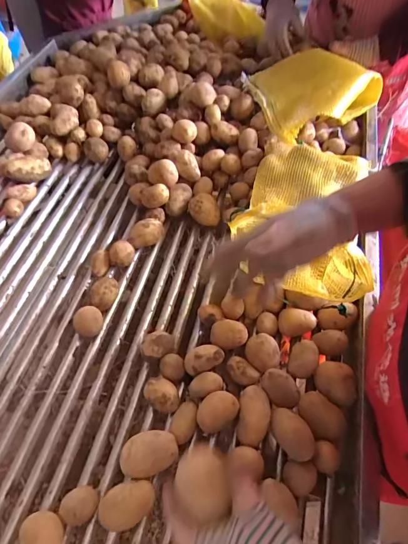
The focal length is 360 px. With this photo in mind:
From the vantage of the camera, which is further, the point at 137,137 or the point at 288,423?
the point at 137,137

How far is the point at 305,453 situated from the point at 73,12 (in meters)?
1.252

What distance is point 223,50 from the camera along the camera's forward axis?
1036mm

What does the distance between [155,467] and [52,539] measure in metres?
0.147

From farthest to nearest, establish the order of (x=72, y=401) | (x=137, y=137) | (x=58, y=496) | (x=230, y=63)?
(x=230, y=63) > (x=137, y=137) > (x=72, y=401) > (x=58, y=496)

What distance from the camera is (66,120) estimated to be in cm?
83.5

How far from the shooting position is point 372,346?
55.6 centimetres

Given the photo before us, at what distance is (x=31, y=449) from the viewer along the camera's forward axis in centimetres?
54.6

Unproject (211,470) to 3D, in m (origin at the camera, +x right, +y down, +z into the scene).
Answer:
(0.008, 0.202, 0.368)

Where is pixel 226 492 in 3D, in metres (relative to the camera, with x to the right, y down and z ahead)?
(0.023, 0.218, 0.357)

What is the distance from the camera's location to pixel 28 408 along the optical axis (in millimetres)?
578

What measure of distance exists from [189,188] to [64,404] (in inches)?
18.95

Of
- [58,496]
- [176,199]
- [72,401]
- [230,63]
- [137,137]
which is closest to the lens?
[58,496]

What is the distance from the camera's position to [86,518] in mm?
476

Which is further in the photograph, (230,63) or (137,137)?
(230,63)

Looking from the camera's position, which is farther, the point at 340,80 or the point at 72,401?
the point at 340,80

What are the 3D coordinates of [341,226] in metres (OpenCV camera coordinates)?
(0.151, -0.050, 0.398)

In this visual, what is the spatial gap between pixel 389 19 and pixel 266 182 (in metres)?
0.562

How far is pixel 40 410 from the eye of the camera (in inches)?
22.69

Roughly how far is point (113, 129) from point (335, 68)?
525 millimetres

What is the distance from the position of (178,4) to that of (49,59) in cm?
43.7

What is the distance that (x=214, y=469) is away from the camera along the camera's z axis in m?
0.368

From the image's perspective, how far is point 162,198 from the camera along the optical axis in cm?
73.5
